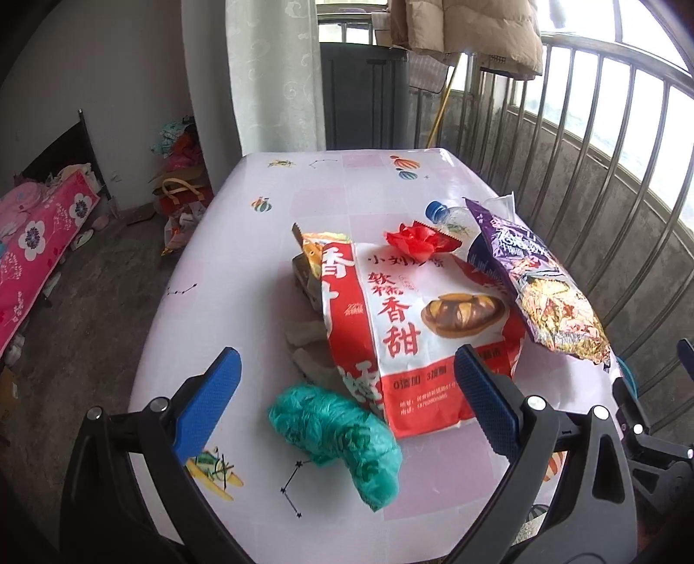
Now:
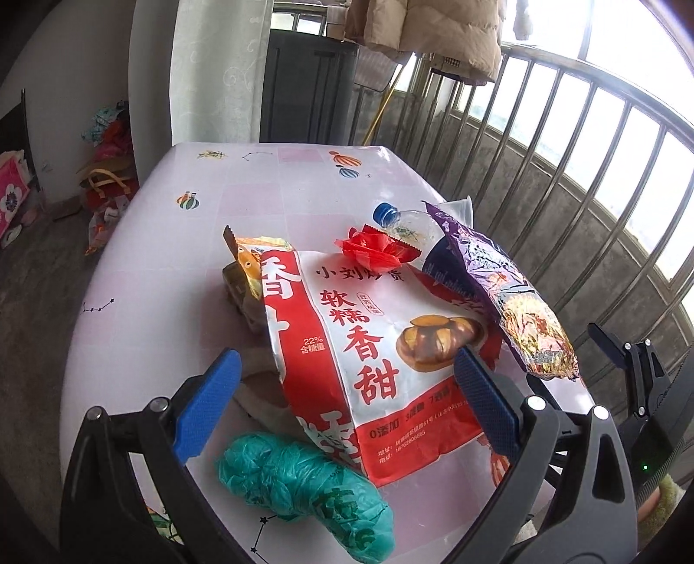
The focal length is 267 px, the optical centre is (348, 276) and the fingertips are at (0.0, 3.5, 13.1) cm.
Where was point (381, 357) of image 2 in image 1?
[407, 320]
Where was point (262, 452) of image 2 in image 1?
[307, 397]
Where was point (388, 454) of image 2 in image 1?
[410, 407]
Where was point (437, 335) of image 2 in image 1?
[458, 308]
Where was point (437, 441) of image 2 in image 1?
[457, 406]
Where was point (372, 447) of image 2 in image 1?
[395, 397]
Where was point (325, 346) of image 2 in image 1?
[363, 310]
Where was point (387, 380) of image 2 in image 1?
[410, 339]
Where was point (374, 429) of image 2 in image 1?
[397, 381]
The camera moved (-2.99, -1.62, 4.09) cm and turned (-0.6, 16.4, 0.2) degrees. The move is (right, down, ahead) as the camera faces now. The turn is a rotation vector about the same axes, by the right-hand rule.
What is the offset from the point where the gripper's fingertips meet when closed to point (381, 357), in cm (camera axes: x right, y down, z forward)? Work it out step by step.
In image 1: (407, 320)
Lens distortion: small
With the camera's turn undone = (407, 320) rotated by (0.6, -16.4, -0.2) degrees = (330, 316)
Shift in x = 330 - 381 = -51 px
Pixels from centre = 330 - 348 = -18 px
Depth = (focal length × move right - pixels from centre × move ahead) / shift = (267 × (-2.99) - (-18) × 4.09) / (-51) = (-798.33 - (-73.62)) / (-51) = -724.71 / (-51) = 14.2 cm
Right of the camera = (x - centre x) × depth / focal length = (381 - 348) × 14.2 / 267 = 1.8 cm
Down from the camera = (y - centre y) × depth / focal length = (357 - 276) × 14.2 / 267 = 4.3 cm
From the fingertips = (right, down, depth) - fingertips = (1.8, 4.3, 14.2) - (0.0, 3.5, 13.1) = (1.8, 0.8, 1.1) cm
Between the fingers? maybe
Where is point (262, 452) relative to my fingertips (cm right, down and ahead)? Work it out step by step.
In image 1: (307, 397)
Lens distortion: too large to triangulate
Depth ≈ 12.7 cm
Right of the camera ≈ -5.1 cm
Down from the camera ≈ 10.4 cm
From the fingertips = (right, down, depth) - fingertips = (-5.1, 10.4, 12.7) - (0.0, 3.5, 13.1) = (-5.1, 6.9, -0.4) cm
Between the fingers? no
